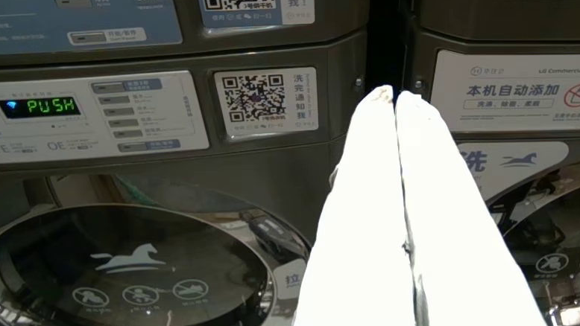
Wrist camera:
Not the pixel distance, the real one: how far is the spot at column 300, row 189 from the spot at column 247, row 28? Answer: Somewhere around 24.6 cm.
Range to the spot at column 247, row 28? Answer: Looks like 45.2 cm.
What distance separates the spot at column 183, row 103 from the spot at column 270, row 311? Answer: Roughly 46.7 cm in a straight line.
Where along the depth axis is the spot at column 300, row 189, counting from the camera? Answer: Roughly 63.3 cm.
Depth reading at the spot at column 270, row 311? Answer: About 84.7 cm from the camera.
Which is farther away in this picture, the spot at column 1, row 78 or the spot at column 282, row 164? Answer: The spot at column 282, row 164 is farther.
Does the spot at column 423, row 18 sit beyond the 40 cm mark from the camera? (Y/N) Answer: Y.
